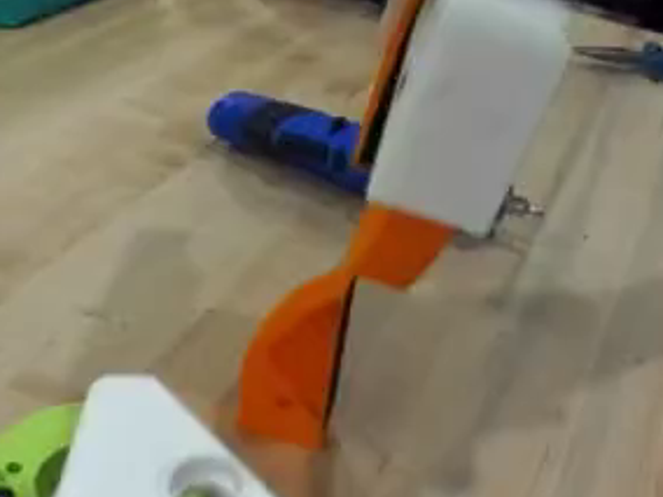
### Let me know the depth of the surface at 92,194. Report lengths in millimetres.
Approximately 523 millimetres.

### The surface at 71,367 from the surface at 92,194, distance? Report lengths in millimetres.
Approximately 156 millimetres.

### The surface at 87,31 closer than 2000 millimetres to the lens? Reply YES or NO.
YES.

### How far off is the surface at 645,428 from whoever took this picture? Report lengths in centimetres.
Approximately 41.3 centimetres.

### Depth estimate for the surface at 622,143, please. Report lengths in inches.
Approximately 26.7 inches.

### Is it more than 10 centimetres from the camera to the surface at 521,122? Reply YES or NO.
YES.

